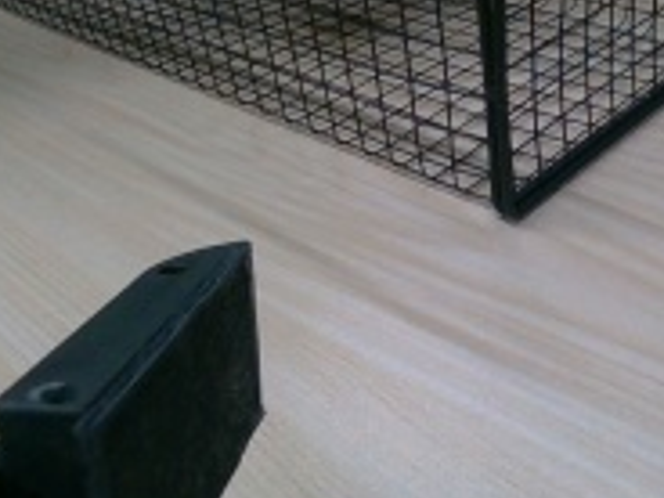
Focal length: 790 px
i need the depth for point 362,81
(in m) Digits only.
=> 0.30
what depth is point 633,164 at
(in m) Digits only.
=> 0.23
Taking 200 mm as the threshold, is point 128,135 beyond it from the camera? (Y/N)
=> Y
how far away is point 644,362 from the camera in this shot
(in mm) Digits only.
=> 168
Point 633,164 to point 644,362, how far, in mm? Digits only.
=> 85
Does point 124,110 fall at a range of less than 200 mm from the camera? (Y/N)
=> N
